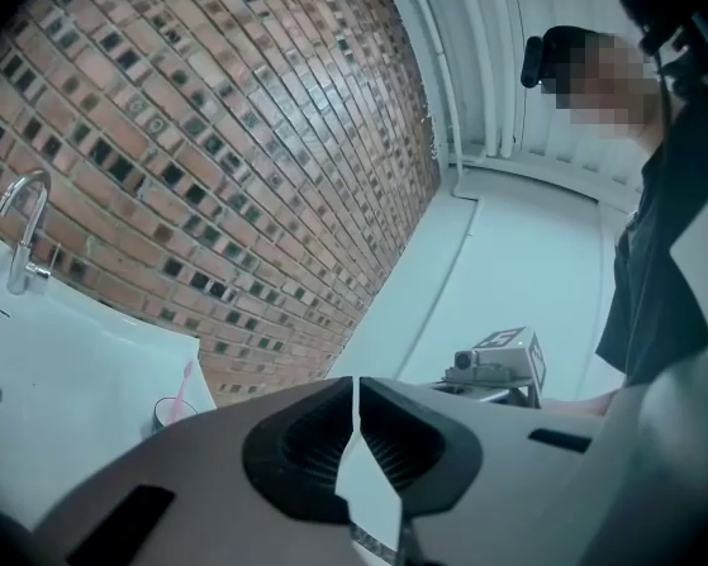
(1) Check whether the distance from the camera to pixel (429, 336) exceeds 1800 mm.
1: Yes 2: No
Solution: 2: No
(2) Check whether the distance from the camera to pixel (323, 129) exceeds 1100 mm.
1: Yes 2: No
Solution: 2: No
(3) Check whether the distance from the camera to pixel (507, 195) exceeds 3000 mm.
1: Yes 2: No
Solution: 2: No
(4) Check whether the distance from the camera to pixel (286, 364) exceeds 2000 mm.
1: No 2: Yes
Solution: 1: No
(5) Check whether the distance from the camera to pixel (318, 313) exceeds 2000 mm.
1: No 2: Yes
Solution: 1: No
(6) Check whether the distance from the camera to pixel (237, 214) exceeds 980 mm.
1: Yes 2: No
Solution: 2: No
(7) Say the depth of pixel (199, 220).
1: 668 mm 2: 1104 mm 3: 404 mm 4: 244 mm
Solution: 3: 404 mm
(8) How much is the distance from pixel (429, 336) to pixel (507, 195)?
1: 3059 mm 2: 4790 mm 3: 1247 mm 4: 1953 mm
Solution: 3: 1247 mm
